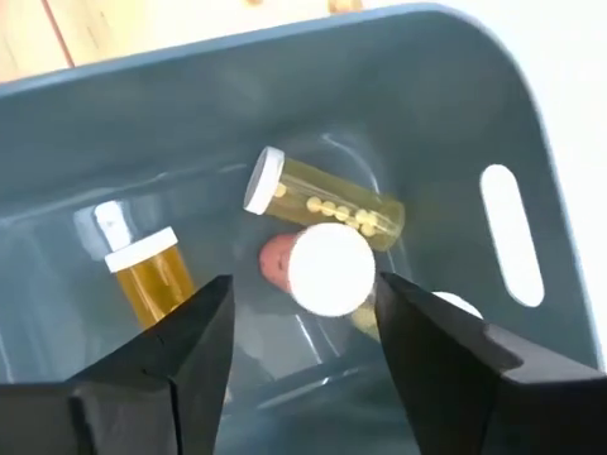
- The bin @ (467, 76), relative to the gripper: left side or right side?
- Right.
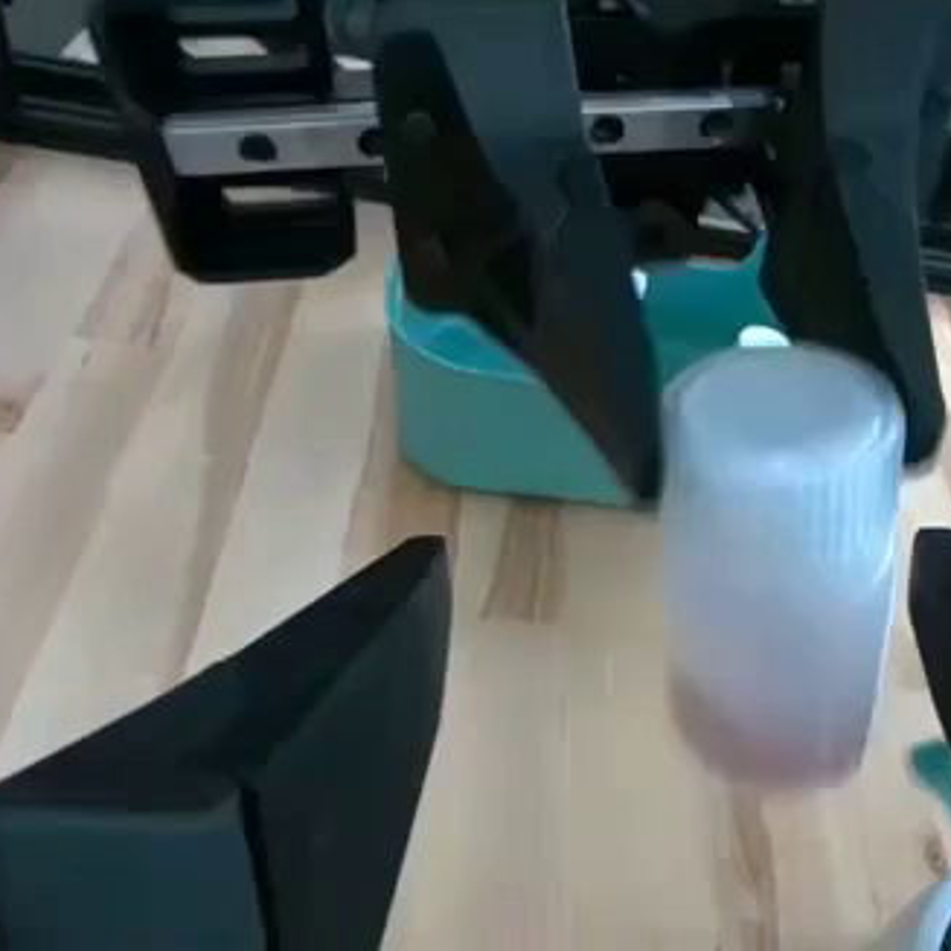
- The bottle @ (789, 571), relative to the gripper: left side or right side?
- Right.
